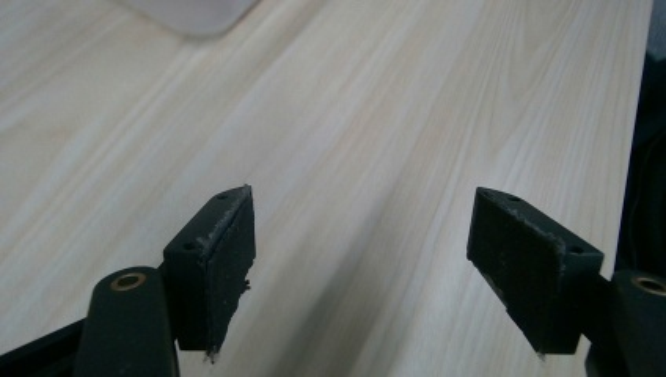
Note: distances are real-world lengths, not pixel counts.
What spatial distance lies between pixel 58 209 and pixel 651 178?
1.108 feet

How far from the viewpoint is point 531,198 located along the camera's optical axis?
6.43 inches

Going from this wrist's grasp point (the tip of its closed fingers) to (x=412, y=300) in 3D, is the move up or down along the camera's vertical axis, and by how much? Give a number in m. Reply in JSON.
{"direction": "down", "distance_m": 0.038}

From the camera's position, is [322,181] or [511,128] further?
[511,128]

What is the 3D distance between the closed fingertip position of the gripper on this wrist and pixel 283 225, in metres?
0.042

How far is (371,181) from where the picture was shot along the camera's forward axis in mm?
155

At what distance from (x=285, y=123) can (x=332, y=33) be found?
0.209ft

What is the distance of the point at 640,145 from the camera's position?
0.240 metres

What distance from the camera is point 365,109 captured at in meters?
0.170

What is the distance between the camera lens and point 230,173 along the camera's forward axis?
0.147 m

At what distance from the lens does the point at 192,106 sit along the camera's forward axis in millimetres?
157

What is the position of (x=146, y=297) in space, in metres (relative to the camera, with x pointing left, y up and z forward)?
(0.033, -0.019, 0.061)

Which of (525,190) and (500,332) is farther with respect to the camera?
(525,190)

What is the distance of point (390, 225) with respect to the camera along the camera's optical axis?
14.8 centimetres

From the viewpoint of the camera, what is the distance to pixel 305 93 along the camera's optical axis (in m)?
0.168

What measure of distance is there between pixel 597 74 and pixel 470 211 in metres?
0.132

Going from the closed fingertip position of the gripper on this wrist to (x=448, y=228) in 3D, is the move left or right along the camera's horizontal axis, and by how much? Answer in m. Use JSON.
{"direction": "right", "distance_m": 0.042}

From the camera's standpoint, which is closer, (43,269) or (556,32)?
(43,269)

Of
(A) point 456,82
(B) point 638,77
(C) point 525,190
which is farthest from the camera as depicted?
(B) point 638,77

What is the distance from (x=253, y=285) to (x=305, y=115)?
8.1 centimetres

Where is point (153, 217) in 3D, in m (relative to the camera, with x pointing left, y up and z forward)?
(0.072, -0.011, 0.135)

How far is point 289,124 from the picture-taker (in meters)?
0.160

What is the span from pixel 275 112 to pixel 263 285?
80mm

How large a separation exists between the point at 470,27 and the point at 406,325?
174mm

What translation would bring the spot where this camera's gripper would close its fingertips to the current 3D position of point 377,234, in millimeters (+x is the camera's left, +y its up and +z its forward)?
(-9, -12, 32)

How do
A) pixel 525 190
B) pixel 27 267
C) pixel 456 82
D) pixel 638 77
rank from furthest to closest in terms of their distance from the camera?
pixel 638 77
pixel 456 82
pixel 525 190
pixel 27 267

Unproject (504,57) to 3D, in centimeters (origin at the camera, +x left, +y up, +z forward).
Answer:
(-10.0, 7.7, 19.8)
